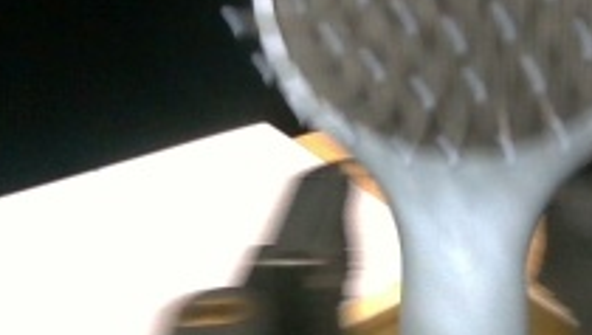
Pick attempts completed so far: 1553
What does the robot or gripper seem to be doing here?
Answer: Probably handling a hairbrush
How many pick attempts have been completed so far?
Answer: 1553 pick attempts
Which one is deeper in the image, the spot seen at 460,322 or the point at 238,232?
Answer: the point at 238,232
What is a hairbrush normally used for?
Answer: It is used to smooth and untangle hair.
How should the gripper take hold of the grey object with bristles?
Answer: Grip it firmly around the smooth neck below the head, keeping clear of the bristles.
